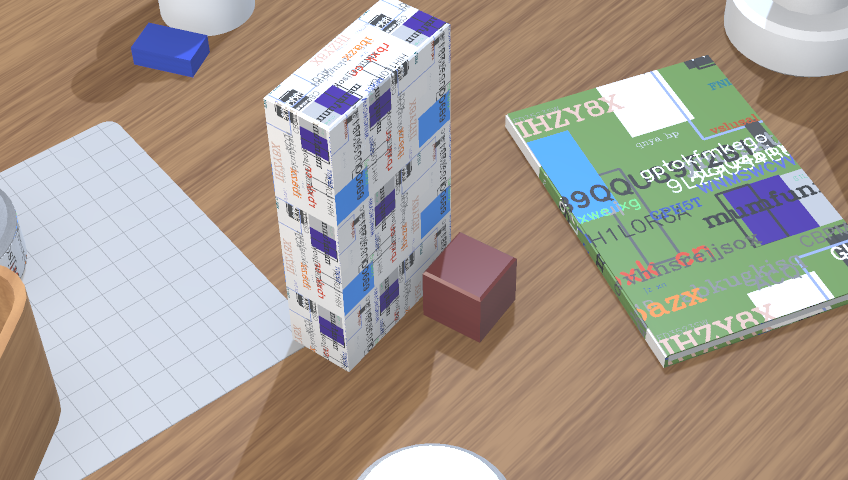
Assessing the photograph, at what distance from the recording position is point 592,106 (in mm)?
913

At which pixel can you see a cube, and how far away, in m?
(469, 286), 0.787 m

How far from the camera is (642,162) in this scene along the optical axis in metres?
0.881

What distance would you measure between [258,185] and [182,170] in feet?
0.151

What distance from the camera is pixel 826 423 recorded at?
769 millimetres

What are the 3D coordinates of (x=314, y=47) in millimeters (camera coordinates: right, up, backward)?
(-67, 118, -968)

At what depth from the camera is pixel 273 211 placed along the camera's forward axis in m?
0.873

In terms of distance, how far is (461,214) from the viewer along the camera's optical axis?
2.852ft

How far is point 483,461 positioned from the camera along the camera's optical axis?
611 millimetres

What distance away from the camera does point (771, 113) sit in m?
0.921

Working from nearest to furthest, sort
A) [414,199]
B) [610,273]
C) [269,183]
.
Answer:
[414,199] < [610,273] < [269,183]

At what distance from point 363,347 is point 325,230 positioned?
94 millimetres

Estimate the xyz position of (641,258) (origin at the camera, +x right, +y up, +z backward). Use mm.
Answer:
(115, -10, -832)

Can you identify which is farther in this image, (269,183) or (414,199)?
(269,183)

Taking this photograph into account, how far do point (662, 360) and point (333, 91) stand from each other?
8.98 inches

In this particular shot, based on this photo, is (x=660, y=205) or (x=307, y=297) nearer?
(x=307, y=297)

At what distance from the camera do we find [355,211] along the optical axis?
724mm

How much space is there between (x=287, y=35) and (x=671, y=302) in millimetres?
312

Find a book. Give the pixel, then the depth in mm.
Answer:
(688,207), 857 mm
